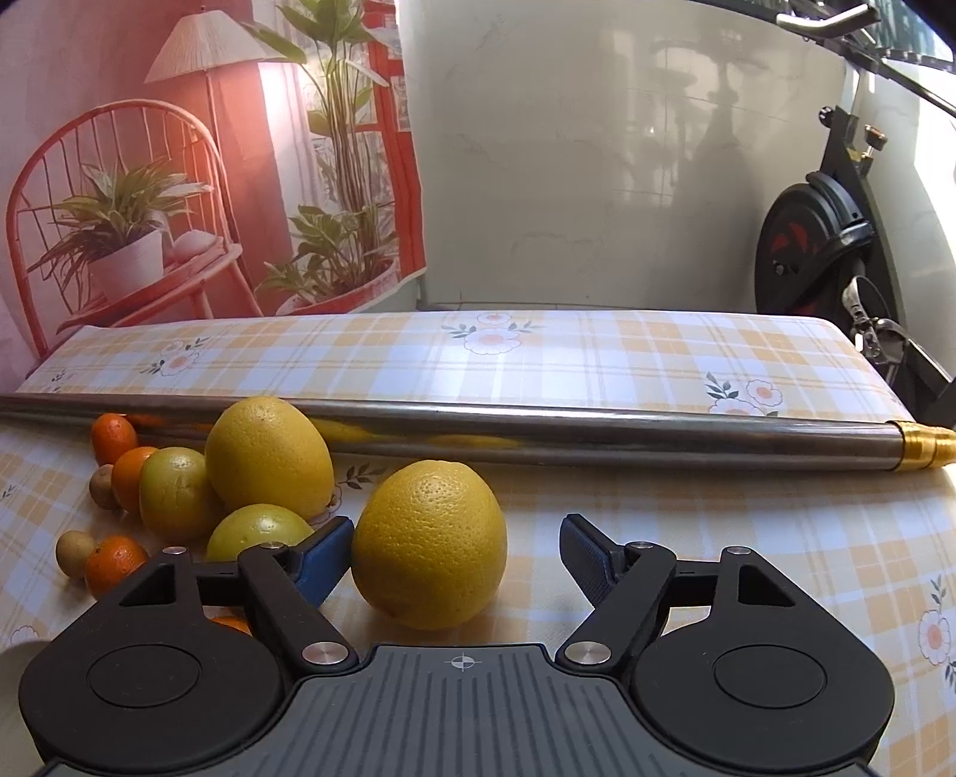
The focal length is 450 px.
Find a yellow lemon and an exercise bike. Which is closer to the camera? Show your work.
Yellow lemon: at (429, 544), depth: about 11.3 cm
Exercise bike: at (818, 244), depth: about 65.9 cm
Depths: 11.3 < 65.9
Closer: yellow lemon
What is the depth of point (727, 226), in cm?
103.2
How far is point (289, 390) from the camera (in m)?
0.279
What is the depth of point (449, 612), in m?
0.117
